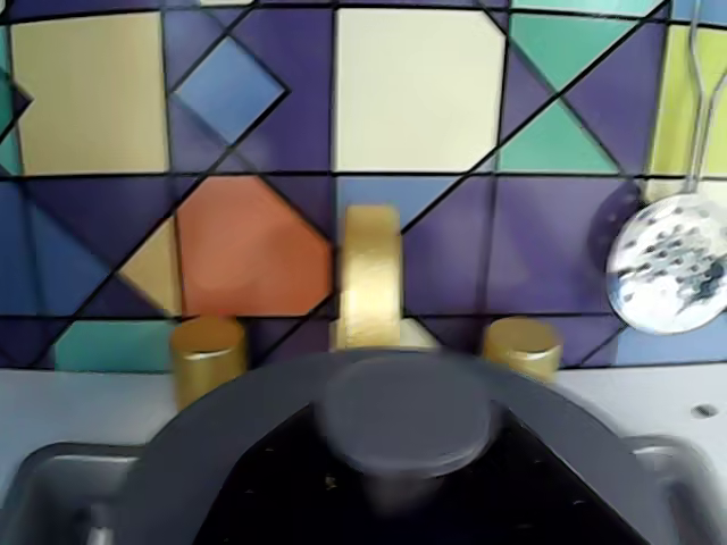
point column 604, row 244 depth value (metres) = 0.30
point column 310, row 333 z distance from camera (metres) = 0.32
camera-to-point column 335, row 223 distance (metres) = 0.29
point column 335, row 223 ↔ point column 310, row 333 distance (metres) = 0.05
